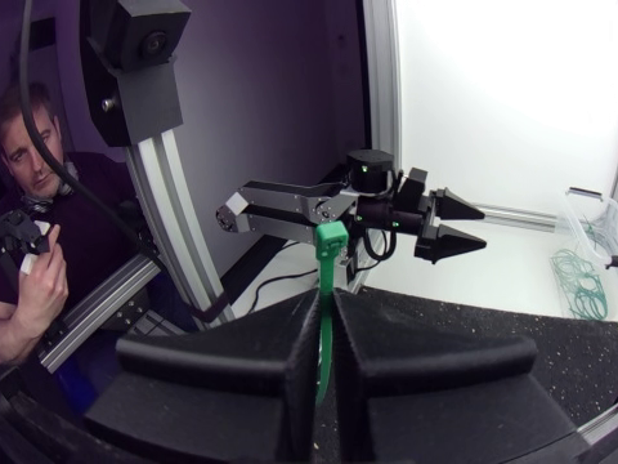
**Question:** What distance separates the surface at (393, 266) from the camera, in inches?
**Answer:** 24.9 in

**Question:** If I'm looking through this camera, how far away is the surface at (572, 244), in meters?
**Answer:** 0.396 m

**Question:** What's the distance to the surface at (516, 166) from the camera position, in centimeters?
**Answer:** 63.4 cm

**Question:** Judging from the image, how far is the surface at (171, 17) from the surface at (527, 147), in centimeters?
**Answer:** 81.3 cm

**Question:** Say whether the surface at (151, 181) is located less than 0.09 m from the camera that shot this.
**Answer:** no

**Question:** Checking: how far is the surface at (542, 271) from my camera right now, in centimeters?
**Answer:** 51.9 cm

